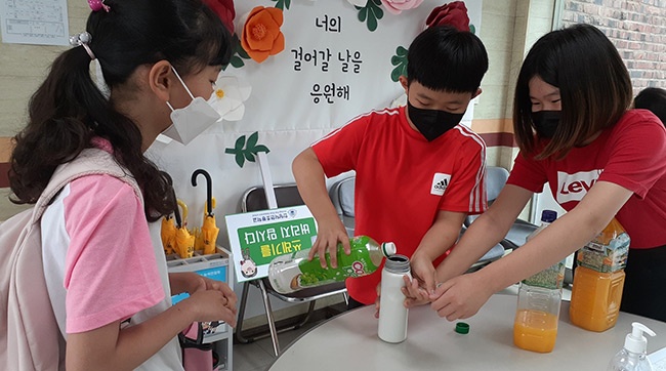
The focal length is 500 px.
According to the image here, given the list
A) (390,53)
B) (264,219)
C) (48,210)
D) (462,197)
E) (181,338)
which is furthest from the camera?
(390,53)

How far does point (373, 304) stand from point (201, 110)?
0.68m

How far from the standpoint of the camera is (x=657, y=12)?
3.62 m

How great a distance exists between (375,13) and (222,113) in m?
1.14

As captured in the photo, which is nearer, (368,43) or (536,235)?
(536,235)

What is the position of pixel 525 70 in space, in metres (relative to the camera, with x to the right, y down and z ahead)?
(0.47, -0.28, 1.24)

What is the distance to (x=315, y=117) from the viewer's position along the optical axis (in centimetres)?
289

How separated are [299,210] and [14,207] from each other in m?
1.30

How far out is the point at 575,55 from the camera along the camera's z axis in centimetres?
114

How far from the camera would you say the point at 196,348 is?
3.60 ft

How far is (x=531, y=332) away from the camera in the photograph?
3.63 ft

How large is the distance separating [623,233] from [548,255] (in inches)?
8.0

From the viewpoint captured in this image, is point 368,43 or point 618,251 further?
point 368,43

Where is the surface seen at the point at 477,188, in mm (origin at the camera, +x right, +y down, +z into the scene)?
(400, 7, 1390)

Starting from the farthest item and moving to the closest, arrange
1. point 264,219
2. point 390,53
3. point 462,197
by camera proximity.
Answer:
point 390,53
point 264,219
point 462,197

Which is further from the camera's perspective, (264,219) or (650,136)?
(264,219)

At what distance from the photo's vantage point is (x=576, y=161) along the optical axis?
127cm

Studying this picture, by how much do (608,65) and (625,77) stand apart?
67 millimetres

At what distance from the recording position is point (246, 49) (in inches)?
97.2

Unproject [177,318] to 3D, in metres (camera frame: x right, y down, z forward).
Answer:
(-0.27, 0.23, 0.89)

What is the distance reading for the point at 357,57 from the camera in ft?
9.76

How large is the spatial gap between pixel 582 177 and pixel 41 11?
2.06 meters

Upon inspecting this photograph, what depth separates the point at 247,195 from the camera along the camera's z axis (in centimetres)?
264
